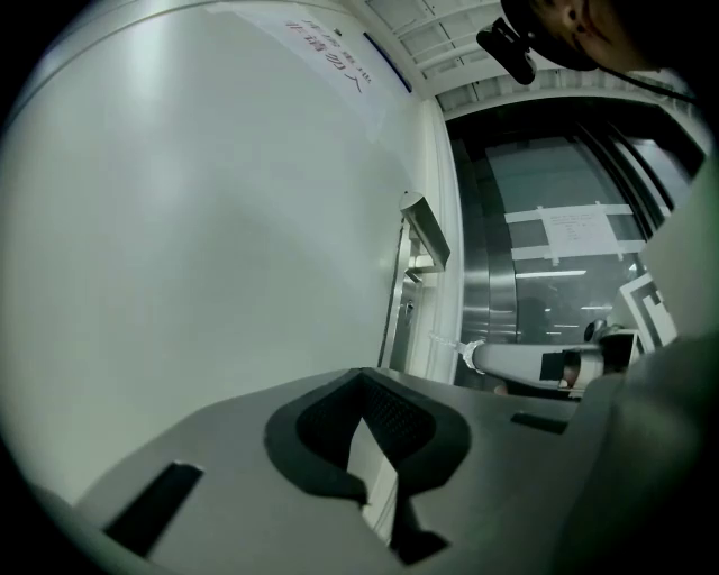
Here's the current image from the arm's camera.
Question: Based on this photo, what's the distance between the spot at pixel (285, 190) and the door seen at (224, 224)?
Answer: About 5.4 centimetres apart.

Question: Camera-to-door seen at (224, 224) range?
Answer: 8.5 centimetres from the camera.

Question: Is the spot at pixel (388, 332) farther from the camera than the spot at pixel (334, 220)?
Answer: Yes

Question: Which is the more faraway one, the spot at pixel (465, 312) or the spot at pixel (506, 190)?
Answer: My answer is the spot at pixel (506, 190).

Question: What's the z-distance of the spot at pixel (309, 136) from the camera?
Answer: About 12.7 centimetres from the camera.

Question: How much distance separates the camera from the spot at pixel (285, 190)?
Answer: Close to 11.6 centimetres.

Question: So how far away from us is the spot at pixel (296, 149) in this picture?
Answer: That's 11.8 centimetres.

